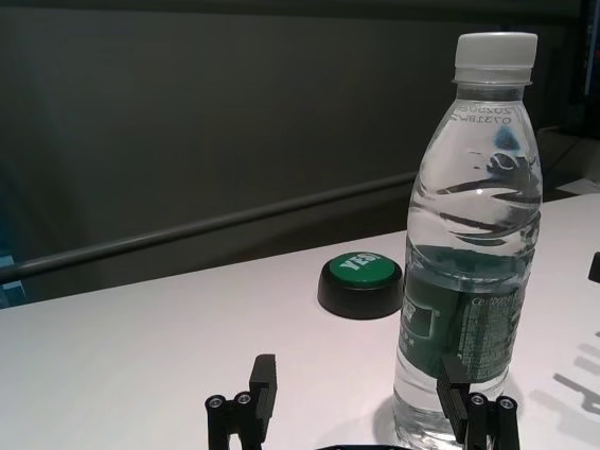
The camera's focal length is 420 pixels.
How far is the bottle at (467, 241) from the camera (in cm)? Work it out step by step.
Real size ≈ 5.7 cm
Edge pixels: (407, 235), (535, 248)
Apparent size = √((535 - 407)² + (248 - 235)²) = 129 px
Depth = focal length · real size / apparent size = 420 · 5.7 / 129 = 18.6 cm
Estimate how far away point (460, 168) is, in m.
0.172
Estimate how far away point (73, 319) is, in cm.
42.2
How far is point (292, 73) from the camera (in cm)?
74.9
